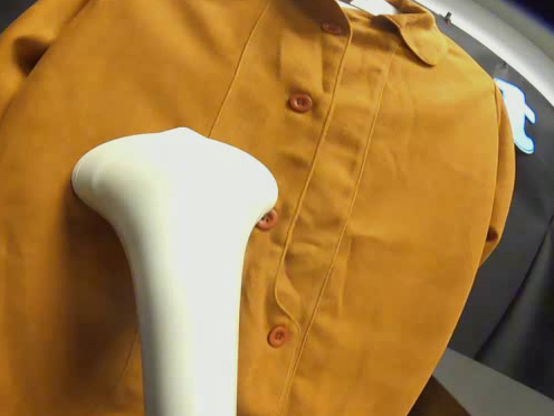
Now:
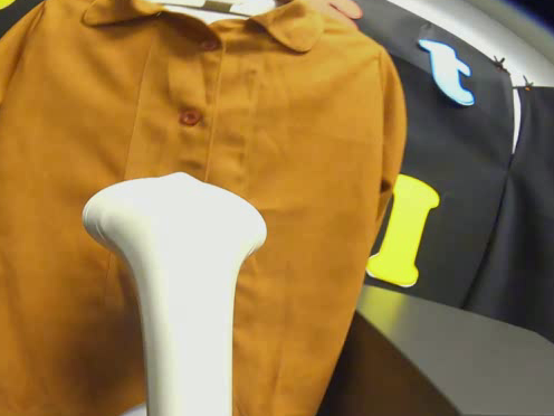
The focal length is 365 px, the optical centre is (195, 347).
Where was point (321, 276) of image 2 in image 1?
[407, 329]
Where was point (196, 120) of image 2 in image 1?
[307, 107]
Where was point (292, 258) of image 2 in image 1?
[382, 303]
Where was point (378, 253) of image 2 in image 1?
hidden
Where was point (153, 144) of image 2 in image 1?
[247, 123]
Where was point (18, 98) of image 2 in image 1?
[79, 36]
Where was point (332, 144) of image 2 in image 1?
[448, 175]
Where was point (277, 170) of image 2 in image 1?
[389, 191]
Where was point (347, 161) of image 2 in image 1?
[461, 199]
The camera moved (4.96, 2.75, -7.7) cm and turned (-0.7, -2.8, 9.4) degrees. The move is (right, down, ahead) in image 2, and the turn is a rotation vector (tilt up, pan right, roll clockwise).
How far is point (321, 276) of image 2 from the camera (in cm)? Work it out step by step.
Same point in image 1: (407, 329)
Lens distortion: too large to triangulate
Estimated depth ≈ 30.2 cm
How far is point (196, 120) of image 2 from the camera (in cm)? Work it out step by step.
Same point in image 1: (307, 107)
Lens distortion: too large to triangulate
Estimated depth ≈ 24.5 cm
